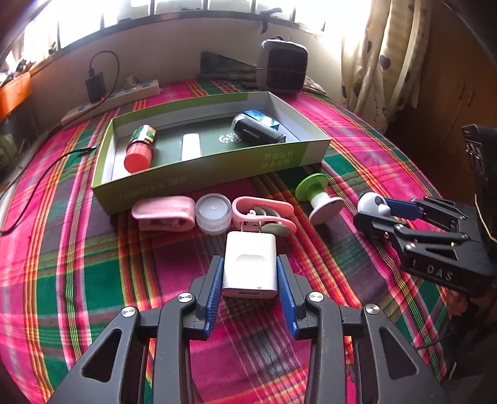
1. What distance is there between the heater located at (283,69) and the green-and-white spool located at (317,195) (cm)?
33.6 centimeters.
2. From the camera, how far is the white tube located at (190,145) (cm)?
19.0 centimeters.
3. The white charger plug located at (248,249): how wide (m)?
0.032 meters.
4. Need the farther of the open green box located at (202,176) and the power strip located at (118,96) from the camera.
The power strip.
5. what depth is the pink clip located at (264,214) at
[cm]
13.9 centimeters.
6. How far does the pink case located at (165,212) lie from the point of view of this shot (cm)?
12.2 centimeters.
